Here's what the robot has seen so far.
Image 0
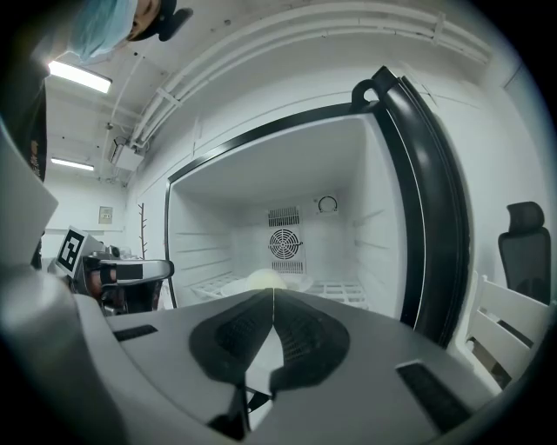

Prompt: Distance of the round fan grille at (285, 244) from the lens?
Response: about 34.1cm

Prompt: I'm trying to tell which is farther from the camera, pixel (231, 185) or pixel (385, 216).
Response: pixel (231, 185)

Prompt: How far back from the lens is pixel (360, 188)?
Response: about 18.3cm

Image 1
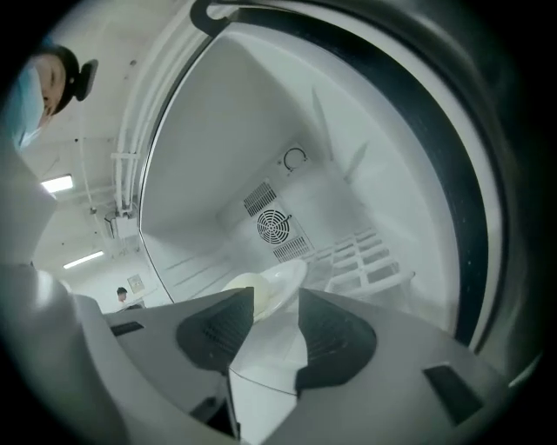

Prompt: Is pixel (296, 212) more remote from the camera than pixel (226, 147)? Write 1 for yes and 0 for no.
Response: 1

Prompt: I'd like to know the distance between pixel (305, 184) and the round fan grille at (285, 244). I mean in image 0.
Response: about 15.9cm

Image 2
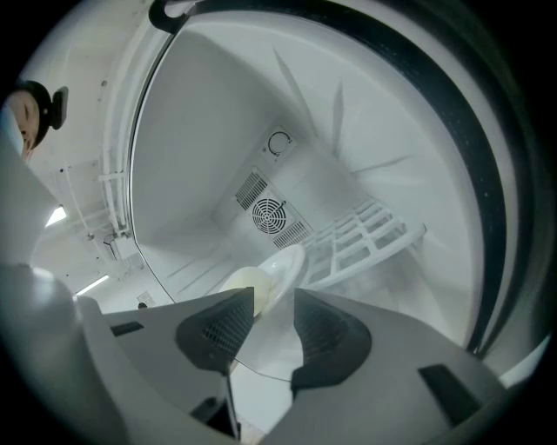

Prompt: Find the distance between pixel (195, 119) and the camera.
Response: about 12.2cm

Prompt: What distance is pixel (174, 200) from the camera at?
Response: about 21.5cm

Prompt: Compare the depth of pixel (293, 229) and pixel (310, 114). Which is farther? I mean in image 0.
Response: pixel (293, 229)

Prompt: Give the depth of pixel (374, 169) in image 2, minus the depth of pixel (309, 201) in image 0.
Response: -25.0cm

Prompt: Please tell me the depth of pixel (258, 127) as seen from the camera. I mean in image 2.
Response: about 20.6cm

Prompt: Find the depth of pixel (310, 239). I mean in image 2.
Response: about 25.8cm

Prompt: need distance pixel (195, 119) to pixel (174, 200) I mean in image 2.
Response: about 15.8cm

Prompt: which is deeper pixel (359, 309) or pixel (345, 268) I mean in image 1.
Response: pixel (345, 268)

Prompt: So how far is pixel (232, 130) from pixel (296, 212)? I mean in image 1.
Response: about 18.4cm

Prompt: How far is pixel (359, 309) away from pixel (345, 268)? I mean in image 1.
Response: about 7.4cm

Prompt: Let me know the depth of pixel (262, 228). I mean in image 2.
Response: about 30.4cm

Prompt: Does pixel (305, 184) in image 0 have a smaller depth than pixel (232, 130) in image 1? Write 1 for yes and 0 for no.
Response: 0

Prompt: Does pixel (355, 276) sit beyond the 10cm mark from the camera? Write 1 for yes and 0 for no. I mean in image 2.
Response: 1

